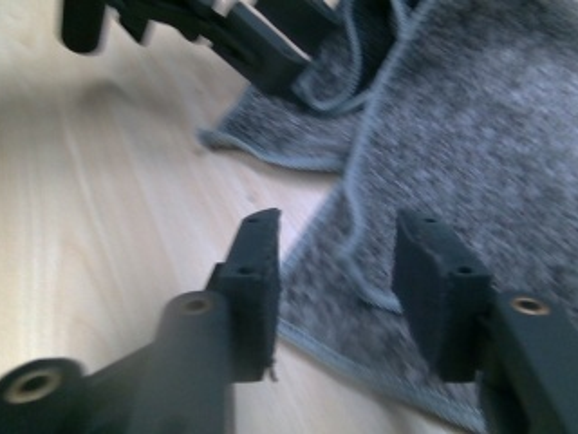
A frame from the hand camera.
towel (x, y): (535,163)
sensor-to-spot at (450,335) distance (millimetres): 70
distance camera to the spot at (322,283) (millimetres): 125
